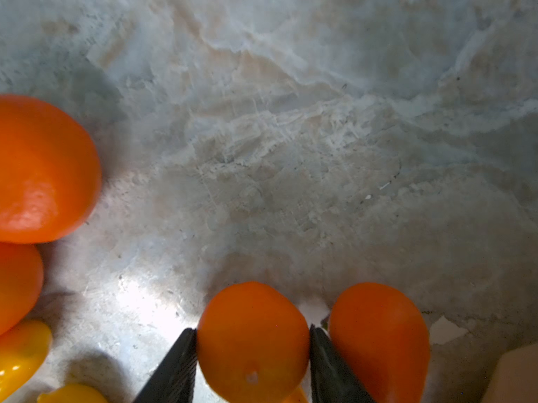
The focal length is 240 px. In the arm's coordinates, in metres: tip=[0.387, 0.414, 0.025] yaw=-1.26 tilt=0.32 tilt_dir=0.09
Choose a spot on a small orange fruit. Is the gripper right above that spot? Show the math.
Small orange fruit: pixel (253, 348)
Where the gripper would land: (248, 341)
Offset right in the picture ≈ 0.001 m
Offset up in the picture ≈ 0.009 m (measured in the arm's xy plane; from this camera angle, the point appears below the landing spot)
Picture right, in the arm's axes = (cos(yaw), sin(yaw)) = (cos(-1.26), sin(-1.26)) = (0.306, -0.952)
Picture up, in the arm's axes = (-sin(yaw), cos(yaw)) = (0.952, 0.306)
Move = offset right × picture right + offset up × picture up = 0.001 × (0.306, -0.952) + 0.009 × (0.952, 0.306) = (0.009, 0.002) m
Goal = tip + move = (0.387, 0.414) + (0.009, 0.002) = (0.396, 0.416) m
Length of the move = √(0.009² + 0.002²) = 0.009 m
Lined up (within 0.02 m)? 0.009 < 0.02, so yes
